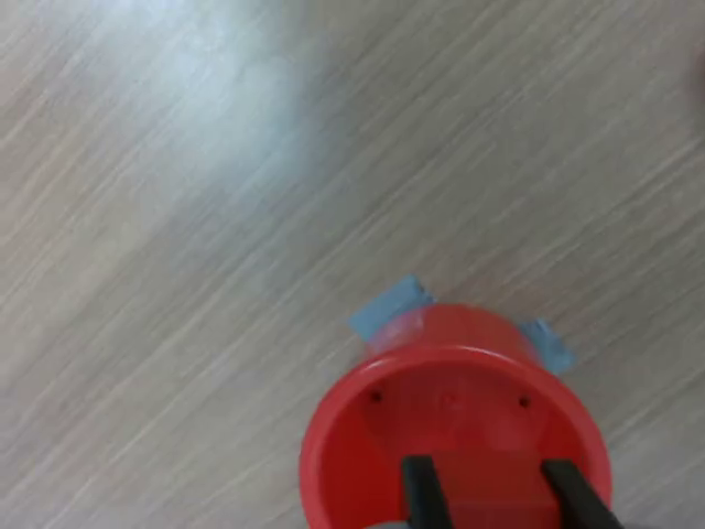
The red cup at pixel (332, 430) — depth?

21.6 centimeters

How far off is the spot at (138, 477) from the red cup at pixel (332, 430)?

13.9 centimeters

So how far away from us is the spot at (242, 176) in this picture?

27.1 centimeters

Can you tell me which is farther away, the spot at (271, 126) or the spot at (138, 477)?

the spot at (138, 477)

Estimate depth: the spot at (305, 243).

27.4 centimeters

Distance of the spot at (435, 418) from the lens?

27.9 centimeters

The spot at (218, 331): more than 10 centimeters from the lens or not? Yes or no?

yes

